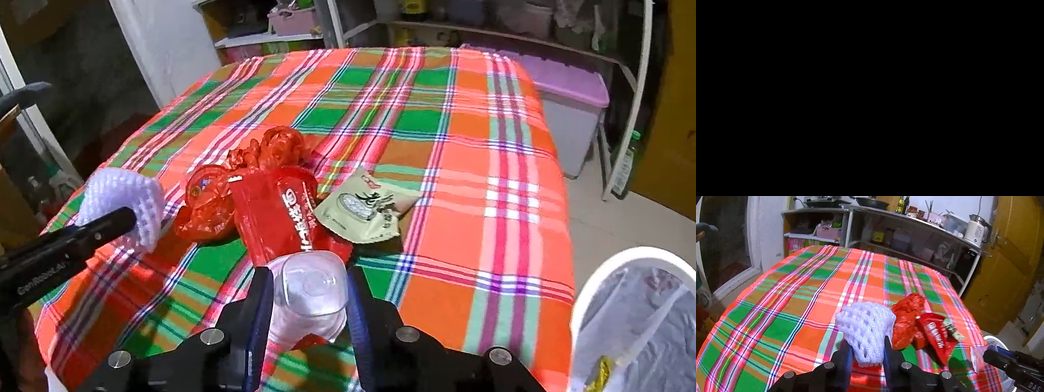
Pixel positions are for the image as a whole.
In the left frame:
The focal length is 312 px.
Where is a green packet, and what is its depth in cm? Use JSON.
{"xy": [361, 214], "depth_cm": 20.8}
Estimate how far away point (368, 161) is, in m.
0.264
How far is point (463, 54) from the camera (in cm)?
37.9
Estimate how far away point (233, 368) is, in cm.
7.0
